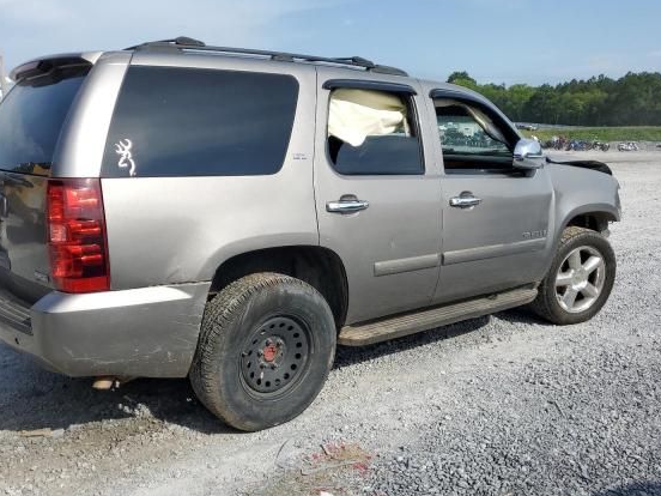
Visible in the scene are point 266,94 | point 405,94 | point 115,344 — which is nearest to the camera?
point 115,344

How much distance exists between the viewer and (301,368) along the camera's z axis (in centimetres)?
359

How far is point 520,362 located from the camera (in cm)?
449

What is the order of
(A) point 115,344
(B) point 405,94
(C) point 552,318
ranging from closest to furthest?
(A) point 115,344 < (B) point 405,94 < (C) point 552,318

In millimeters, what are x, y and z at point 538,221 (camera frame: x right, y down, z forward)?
(1586, -205, 4697)

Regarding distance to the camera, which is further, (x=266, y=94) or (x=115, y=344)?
(x=266, y=94)

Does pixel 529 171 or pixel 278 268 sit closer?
pixel 278 268

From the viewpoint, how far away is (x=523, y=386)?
4.07m

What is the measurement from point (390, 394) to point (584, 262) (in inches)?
95.1

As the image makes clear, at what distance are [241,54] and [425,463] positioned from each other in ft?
8.29

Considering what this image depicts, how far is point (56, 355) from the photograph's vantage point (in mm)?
2820

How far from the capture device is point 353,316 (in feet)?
12.7

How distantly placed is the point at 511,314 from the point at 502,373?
4.53 ft

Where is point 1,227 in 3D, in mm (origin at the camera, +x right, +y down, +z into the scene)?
(-1771, -113, 3268)

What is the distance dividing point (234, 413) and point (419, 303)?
1.52 metres

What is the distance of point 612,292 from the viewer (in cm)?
622

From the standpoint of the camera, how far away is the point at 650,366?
174 inches

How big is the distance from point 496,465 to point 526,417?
619 millimetres

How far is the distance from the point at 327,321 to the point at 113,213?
139 centimetres

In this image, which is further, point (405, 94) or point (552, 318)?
point (552, 318)

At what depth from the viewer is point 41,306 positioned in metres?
2.83

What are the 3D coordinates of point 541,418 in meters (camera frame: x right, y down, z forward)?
(1.24, 1.01, 3.60)

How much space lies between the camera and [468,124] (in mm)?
4795
